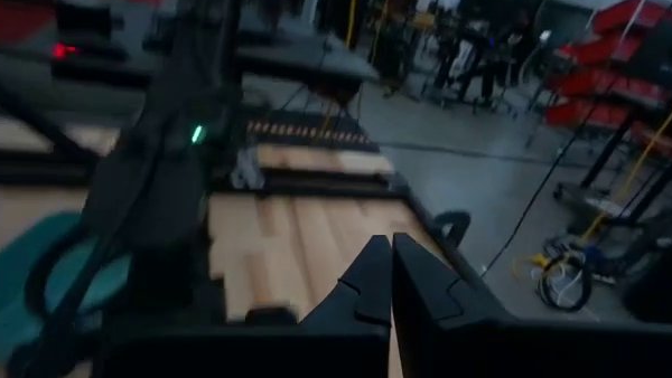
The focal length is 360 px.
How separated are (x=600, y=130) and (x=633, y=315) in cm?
214.7

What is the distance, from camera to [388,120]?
3727mm

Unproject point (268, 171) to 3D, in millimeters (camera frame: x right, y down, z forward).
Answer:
(-120, -31, 658)

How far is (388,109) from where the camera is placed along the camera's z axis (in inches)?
159.76

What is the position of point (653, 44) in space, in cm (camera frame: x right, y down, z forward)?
(245.8, -112.3, 271.1)

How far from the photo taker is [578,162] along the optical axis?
3850mm

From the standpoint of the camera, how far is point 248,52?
83.2 cm

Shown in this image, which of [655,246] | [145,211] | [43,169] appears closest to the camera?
[145,211]

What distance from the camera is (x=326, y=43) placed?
1101mm

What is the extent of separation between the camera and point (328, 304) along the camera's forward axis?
0.215 ft

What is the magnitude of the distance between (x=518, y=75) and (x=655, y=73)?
2.291 meters

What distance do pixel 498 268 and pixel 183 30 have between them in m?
2.150

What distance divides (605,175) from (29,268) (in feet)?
13.738

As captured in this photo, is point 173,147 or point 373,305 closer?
point 373,305

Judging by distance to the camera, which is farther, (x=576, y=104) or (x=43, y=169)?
(x=576, y=104)

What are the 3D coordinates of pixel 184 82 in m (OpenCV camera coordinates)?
(-0.120, -0.085, 0.291)

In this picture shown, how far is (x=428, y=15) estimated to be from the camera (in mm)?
4665

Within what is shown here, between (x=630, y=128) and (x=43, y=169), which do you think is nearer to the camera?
(x=43, y=169)

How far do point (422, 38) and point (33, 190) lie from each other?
5.029 m

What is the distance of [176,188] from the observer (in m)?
0.217

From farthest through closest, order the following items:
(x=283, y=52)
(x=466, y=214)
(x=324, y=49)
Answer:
(x=324, y=49)
(x=283, y=52)
(x=466, y=214)

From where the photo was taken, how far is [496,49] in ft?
15.028

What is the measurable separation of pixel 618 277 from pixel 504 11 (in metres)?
3.774
